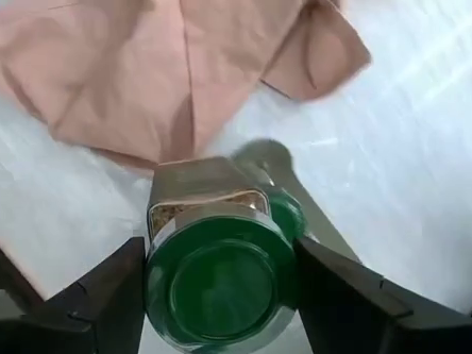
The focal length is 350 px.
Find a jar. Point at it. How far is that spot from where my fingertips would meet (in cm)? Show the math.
Where the fingertips would meet: pixel (223, 250), depth ≈ 10.9 cm
Jar: pixel (220, 265), depth ≈ 9.2 cm
Forward = object depth − fingertip depth = 9.2 − 10.9 = -1.7 cm
Right of the fingertips ≈ -0.3 cm
Down from the fingertips ≈ 0.1 cm
Distance = √(forward² + right² + down²) = √((-1.7)² + (-0.3)² + 0.1²) = 1.7 cm
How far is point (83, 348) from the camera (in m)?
0.055
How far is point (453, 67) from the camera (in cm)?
31.9
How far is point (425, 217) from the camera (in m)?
0.322
